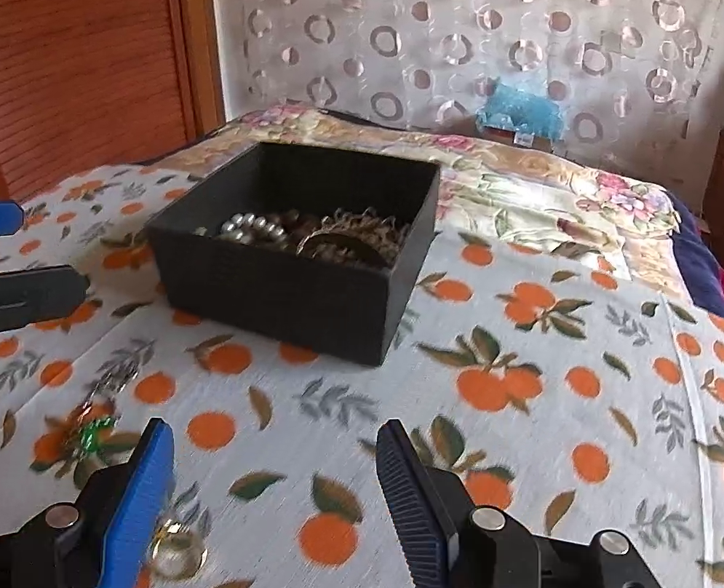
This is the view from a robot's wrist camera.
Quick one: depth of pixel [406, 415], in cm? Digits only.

19.1

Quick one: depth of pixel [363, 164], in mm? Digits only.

280

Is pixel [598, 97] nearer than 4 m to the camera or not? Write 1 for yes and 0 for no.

1

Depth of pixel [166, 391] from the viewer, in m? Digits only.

0.193

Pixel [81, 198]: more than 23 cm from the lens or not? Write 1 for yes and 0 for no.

1

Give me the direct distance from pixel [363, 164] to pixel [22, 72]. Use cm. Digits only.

90.2

